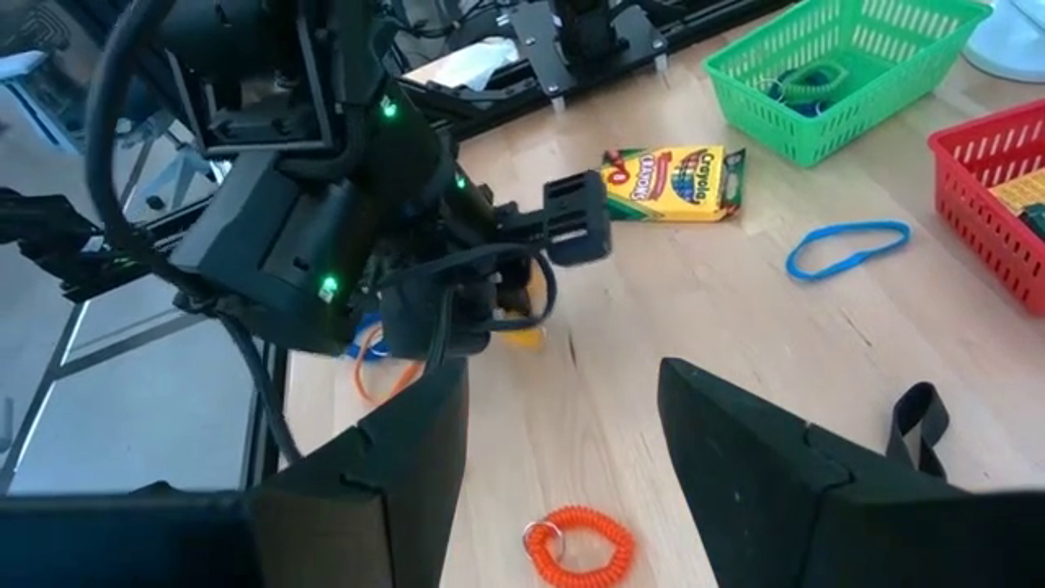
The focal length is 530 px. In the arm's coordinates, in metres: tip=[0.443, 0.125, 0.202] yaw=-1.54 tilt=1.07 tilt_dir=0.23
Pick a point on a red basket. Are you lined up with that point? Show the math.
Red basket: at (988, 149)
Going straight down, the gripper lands at: (683, 578)
Error right in the image: about 0.220 m
Error up in the image: about 0.207 m
Image right, in the arm's axes = (cos(yaw), sin(yaw)) = (cos(-1.54), sin(-1.54)) = (0.031, -1.000)
Image up, in the arm's axes = (-sin(yaw), cos(yaw)) = (1.000, 0.031)
Move = error right * image right + error up * image up = 0.220 * (0.031, -1.000) + 0.207 * (1.000, 0.031) = (0.214, -0.214) m
New position = tip + move = (0.443, 0.125) + (0.214, -0.214) = (0.657, -0.089) m
Distance to move = sqrt(0.214^2 + (-0.214)^2) = 0.303 m
Lined up (within 0.02 m)? 0.303 >= 0.02, so no
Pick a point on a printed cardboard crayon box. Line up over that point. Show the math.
Printed cardboard crayon box: at (673, 185)
Going straight down, the gripper lands at: (683, 578)
Error right in the image: about 0.044 m
Error up in the image: about 0.268 m
Image right, in the arm's axes = (cos(yaw), sin(yaw)) = (cos(-1.54), sin(-1.54)) = (0.031, -1.000)
Image up, in the arm's axes = (-sin(yaw), cos(yaw)) = (1.000, 0.031)
Move = error right * image right + error up * image up = 0.044 * (0.031, -1.000) + 0.268 * (1.000, 0.031) = (0.269, -0.036) m
New position = tip + move = (0.443, 0.125) + (0.269, -0.036) = (0.712, 0.089) m
Distance to move = sqrt(0.269^2 + (-0.036)^2) = 0.271 m
Already lined up (within 0.02 m)? 0.271 >= 0.02, so no
